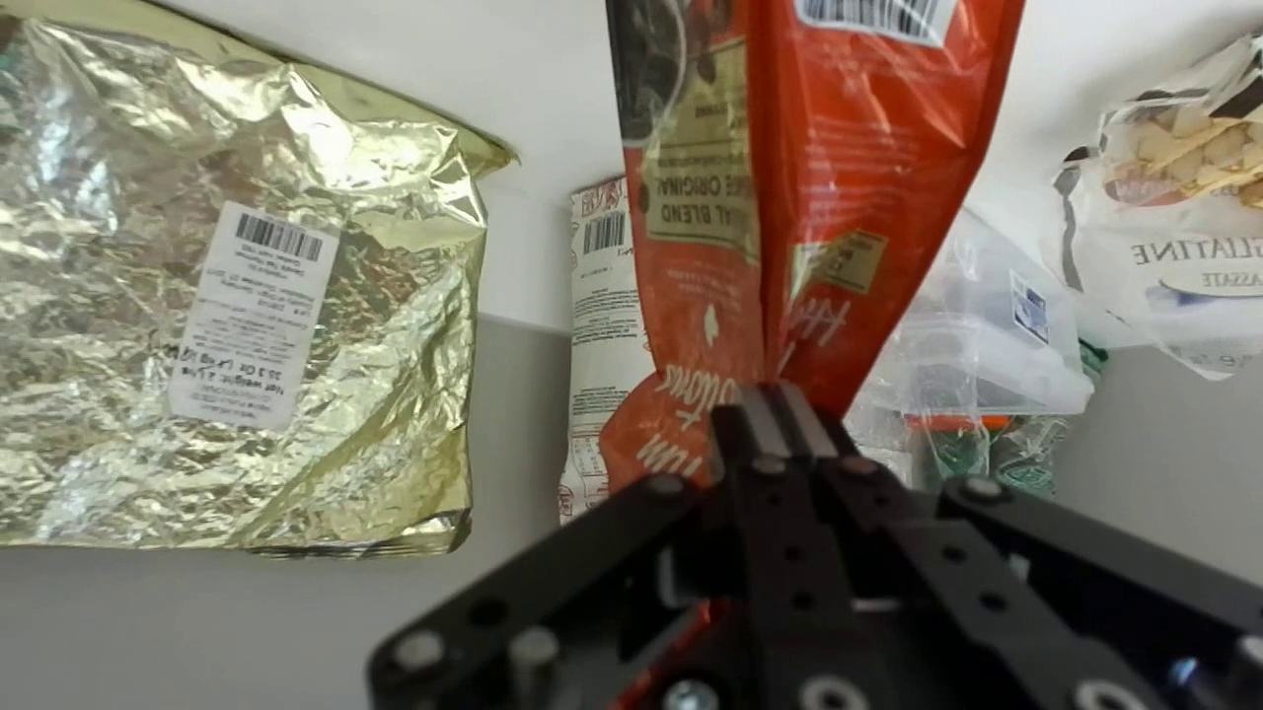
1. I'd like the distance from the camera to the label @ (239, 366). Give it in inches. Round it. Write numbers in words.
Fourteen inches.
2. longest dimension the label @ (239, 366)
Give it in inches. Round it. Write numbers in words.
Four inches.
